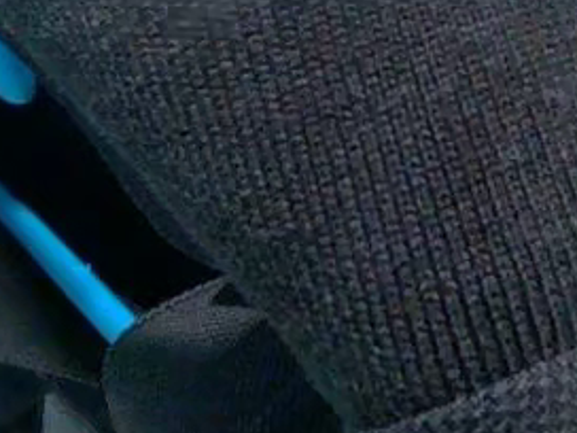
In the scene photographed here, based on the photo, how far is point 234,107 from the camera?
6.2cm

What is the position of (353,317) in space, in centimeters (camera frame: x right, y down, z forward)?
(0.5, 0.7, 6.2)

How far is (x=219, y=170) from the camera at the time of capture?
0.209 feet

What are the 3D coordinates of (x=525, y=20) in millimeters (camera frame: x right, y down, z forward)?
(17, -14, 60)

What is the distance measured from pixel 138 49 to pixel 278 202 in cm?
1.5

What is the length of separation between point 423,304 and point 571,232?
12 mm

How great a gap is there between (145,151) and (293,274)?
15mm

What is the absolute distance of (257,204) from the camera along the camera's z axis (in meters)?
0.06

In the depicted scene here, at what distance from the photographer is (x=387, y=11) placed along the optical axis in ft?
0.20

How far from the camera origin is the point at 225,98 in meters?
0.06

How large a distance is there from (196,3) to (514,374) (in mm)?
35

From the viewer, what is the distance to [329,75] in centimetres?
6.0

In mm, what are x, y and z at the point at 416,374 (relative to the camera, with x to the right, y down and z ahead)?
(9, 11, 61)

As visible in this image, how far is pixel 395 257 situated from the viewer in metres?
0.06

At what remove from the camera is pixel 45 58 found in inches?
2.71

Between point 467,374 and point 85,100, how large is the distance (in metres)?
0.04

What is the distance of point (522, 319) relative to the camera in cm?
5.9
